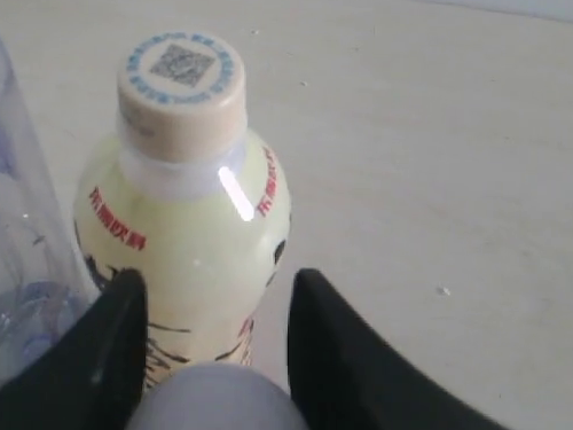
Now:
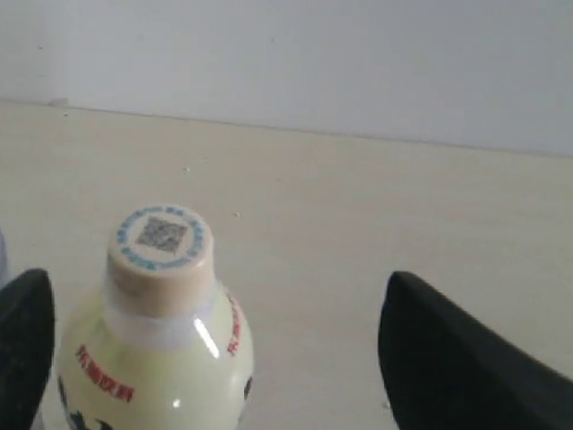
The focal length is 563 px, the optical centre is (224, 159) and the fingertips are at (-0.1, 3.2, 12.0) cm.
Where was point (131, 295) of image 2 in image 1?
[142, 133]
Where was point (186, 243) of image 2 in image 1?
[210, 77]
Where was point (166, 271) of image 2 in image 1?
[181, 106]
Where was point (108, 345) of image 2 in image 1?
[122, 190]
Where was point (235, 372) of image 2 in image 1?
[266, 233]
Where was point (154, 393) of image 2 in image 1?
[169, 245]
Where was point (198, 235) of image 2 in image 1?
[227, 69]
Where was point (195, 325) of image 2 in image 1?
[219, 175]
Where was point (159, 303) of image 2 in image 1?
[173, 144]
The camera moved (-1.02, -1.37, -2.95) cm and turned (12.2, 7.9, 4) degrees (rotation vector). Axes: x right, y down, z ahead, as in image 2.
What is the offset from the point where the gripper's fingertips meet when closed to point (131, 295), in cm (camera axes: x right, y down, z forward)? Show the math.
In image 1: (142, 133)
Lens distortion: small
Corrected for the turn = (142, 133) rotated by (-12.2, -7.9, -4) degrees = (61, 264)
Shift in x = 61 - 131 = -70 px
Pixels from centre = 61 - 224 = -163 px
Depth = (focal length * move right - pixels from centre * move ahead) / shift = (563 * (-1.02) - (-163) * (-2.95)) / (-70) = (-574.26 - 480.85) / (-70) = -1055.11 / (-70) = 15.1 cm
Right of the camera = (x - centre x) * depth / focal length = (131 - 224) * 15.1 / 563 = -2.5 cm
Down from the camera = (y - centre y) * depth / focal length = (295 - 159) * 15.1 / 563 = 3.6 cm
Offset = (right, down, depth) - fingertips = (-2.5, 3.6, 15.1) - (-0.1, 3.2, 12.0) = (-2.4, 0.4, 3.1) cm
If I closed now, would that point be between the fingertips? no
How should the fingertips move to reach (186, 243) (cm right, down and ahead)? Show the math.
In image 1: (210, 77)
Lens distortion: small
Corrected for the turn = (210, 77) rotated by (-12.2, -7.9, -4) degrees = (130, 201)
Shift in x = 130 - 186 = -56 px
Pixels from centre = 130 - 224 = -94 px
Depth = (focal length * move right - pixels from centre * move ahead) / shift = (563 * (-1.02) - (-94) * (-2.95)) / (-56) = (-574.26 - 277.3) / (-56) = -851.56 / (-56) = 15.2 cm
Right of the camera = (x - centre x) * depth / focal length = (186 - 224) * 15.2 / 563 = -1.0 cm
Down from the camera = (y - centre y) * depth / focal length = (243 - 159) * 15.2 / 563 = 2.3 cm
Offset = (right, down, depth) - fingertips = (-1.0, 2.3, 15.2) - (-0.1, 3.2, 12.0) = (-0.9, -0.9, 3.2) cm
If I closed now, would that point be between the fingertips? no
